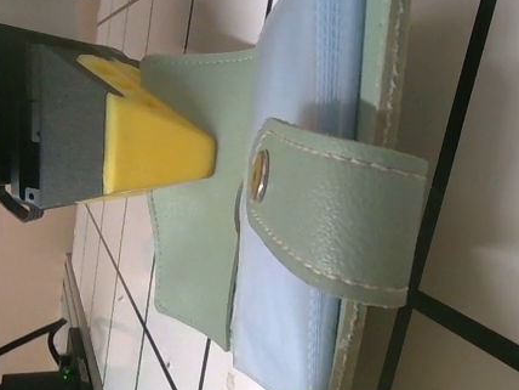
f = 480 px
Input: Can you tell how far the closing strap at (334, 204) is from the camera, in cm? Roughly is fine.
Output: Approx. 7 cm
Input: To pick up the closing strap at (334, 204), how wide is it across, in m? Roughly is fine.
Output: Approx. 0.02 m
